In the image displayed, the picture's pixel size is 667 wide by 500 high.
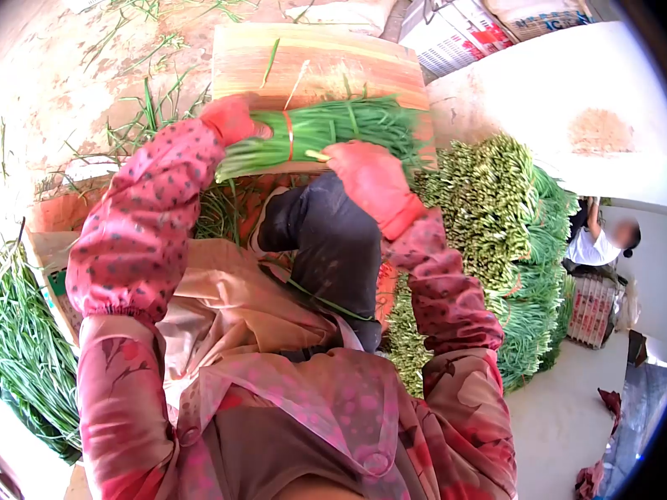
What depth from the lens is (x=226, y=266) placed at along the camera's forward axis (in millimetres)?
466

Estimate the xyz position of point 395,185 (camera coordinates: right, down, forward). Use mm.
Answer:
(75, -77, 296)

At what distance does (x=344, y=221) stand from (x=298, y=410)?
11.34 inches

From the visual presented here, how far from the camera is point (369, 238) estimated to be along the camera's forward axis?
1.336 ft

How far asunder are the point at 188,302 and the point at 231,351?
104 millimetres

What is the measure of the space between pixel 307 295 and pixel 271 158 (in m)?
0.25

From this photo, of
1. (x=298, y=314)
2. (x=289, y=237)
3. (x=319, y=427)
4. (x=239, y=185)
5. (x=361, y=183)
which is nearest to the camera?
(x=319, y=427)

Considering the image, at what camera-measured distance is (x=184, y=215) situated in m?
0.24

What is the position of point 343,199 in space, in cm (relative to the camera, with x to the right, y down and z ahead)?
(1.5, -7.8, 39.3)

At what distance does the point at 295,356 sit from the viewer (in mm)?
335

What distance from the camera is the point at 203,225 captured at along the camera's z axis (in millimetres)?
667

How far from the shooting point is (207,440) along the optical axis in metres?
0.15

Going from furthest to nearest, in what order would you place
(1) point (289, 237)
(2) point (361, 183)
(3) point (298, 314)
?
(1) point (289, 237)
(3) point (298, 314)
(2) point (361, 183)

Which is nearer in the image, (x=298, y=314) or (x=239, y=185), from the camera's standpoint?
(x=298, y=314)

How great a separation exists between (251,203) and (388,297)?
1.978 ft

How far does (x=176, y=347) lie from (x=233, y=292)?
0.13 metres

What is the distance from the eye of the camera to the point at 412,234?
0.28 metres

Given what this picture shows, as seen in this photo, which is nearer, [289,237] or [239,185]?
[289,237]

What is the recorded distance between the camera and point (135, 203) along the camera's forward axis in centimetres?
19.9

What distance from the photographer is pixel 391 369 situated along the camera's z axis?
0.28m

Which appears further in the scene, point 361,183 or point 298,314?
point 298,314

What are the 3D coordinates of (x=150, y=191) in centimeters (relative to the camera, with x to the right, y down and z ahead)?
(-18.3, -6.0, 20.5)

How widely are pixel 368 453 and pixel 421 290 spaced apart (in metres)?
0.21
